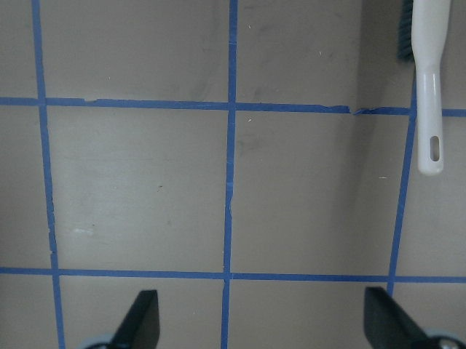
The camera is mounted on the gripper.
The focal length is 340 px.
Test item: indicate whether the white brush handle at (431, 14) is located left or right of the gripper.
right
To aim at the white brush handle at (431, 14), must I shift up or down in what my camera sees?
up
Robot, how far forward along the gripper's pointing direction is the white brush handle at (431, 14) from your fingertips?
22.5 centimeters
